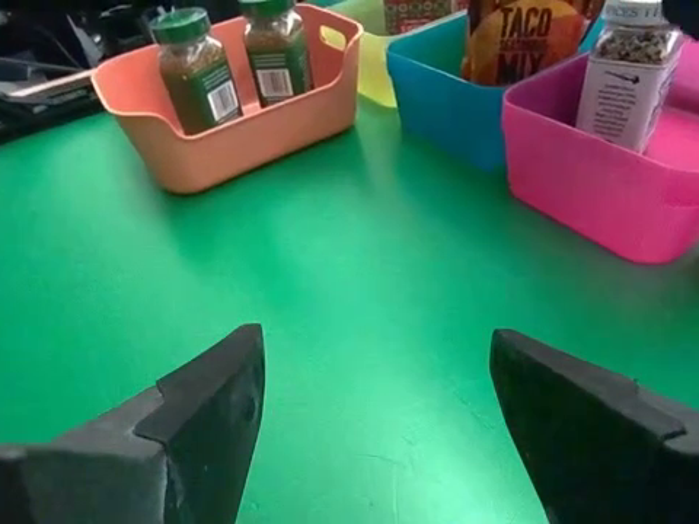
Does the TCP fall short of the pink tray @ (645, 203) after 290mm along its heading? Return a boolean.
False
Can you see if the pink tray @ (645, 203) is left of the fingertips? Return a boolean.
False
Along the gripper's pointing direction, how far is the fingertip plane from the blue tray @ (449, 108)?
25.9cm
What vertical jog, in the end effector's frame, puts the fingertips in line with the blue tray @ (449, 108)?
Up 4.0cm
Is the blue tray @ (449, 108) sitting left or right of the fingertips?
Right
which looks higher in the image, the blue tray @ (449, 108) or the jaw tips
The blue tray @ (449, 108)
